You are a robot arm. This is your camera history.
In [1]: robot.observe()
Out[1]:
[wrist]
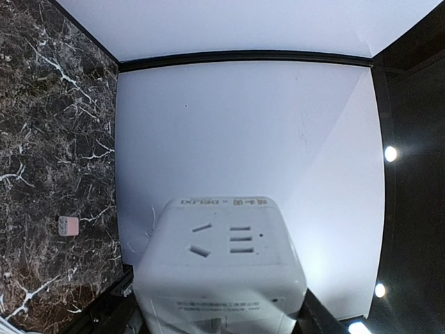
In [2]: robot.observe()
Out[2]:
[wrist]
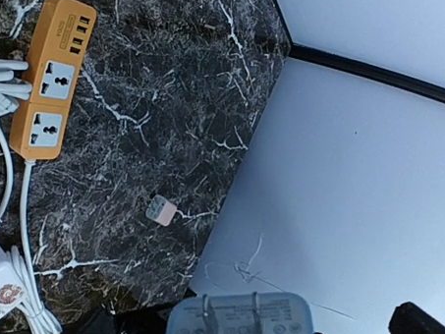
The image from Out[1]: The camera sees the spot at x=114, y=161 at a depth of 28.1 in.
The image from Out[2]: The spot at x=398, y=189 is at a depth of 29.1 in.
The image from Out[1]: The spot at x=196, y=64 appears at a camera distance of 31.1 in.
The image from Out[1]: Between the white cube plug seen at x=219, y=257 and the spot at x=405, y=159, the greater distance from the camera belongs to the spot at x=405, y=159.
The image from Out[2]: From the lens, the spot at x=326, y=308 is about 29.2 in away.
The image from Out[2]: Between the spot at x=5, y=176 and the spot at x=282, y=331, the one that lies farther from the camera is the spot at x=5, y=176.
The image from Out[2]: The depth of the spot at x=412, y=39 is 23.9 in.
